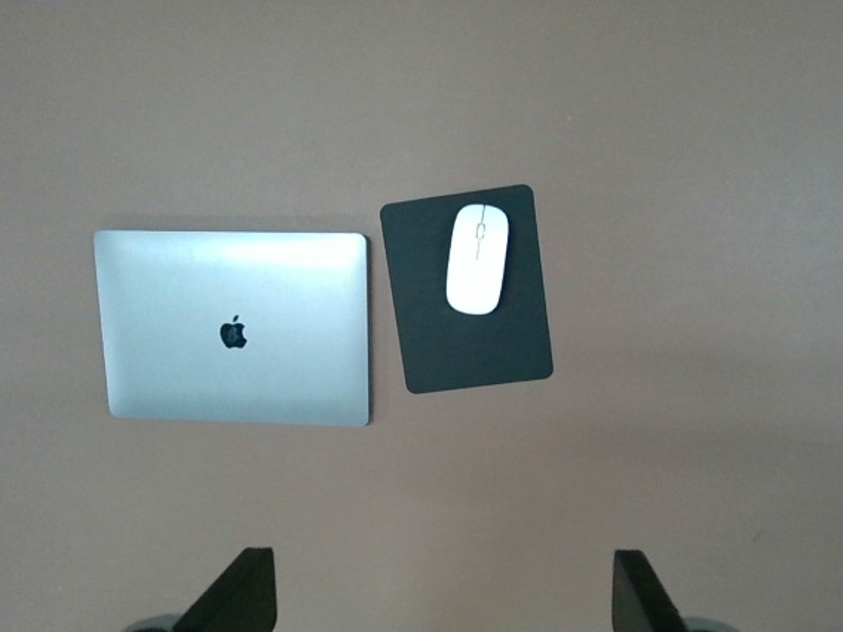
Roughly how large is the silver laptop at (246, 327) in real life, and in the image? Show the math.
Real span ≈ 30.4 cm
Edges: (101, 326), (367, 329)
Span in pixels = √((367 − 101)² + (329 − 326)²) = 266 px
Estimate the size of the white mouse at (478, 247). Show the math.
Real span ≈ 11.3 cm
Edges: (469, 314), (484, 205)
Span in pixels = √((484 − 469)² + (314 − 205)²) = 110 px
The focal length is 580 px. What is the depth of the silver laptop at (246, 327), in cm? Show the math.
Distance = focal length × real span ÷ span in pixels = 580 × 30.4 ÷ 266 = 66.3 cm
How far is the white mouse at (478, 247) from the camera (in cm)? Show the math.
Distance = focal length × real span ÷ span in pixels = 580 × 11.3 ÷ 110 = 59.6 cm
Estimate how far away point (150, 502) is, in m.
0.678
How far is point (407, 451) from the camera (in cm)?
65.3
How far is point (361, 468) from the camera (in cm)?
65.9
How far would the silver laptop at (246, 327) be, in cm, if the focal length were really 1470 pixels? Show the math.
Distance = focal length × real span ÷ span in pixels = 1470 × 30.4 ÷ 266 = 168.0 cm
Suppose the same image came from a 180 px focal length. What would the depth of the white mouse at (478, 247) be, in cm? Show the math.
Distance = focal length × real span ÷ span in pixels = 180 × 11.3 ÷ 110 = 18.5 cm
